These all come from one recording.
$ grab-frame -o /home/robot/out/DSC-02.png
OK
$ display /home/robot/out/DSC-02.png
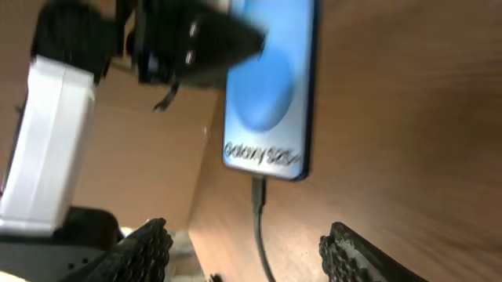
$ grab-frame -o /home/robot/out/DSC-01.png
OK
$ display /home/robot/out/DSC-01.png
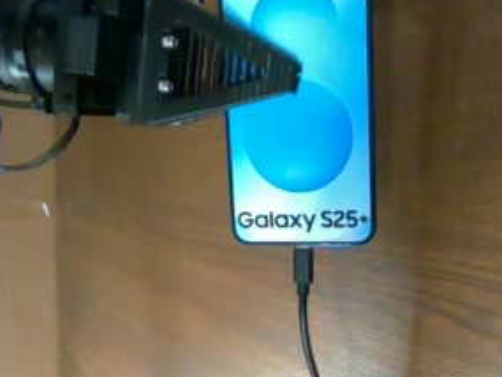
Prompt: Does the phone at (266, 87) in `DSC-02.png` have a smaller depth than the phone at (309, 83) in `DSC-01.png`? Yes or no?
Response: yes

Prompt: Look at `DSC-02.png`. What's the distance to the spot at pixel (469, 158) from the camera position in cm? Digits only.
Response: 22.7

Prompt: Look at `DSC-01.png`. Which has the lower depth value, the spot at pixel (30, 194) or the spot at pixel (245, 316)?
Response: spot at pixel (245, 316)

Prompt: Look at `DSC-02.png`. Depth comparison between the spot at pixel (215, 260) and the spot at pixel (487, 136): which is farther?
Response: spot at pixel (215, 260)

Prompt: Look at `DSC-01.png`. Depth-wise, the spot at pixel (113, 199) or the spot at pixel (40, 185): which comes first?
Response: spot at pixel (113, 199)

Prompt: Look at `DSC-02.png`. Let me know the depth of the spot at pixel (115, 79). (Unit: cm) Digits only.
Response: 79.3

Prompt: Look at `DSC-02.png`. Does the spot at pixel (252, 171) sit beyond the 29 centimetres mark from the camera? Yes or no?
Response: no

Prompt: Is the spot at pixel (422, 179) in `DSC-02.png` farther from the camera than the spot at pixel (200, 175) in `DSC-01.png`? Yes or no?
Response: no

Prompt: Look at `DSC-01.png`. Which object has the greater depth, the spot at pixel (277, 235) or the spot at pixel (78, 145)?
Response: spot at pixel (78, 145)

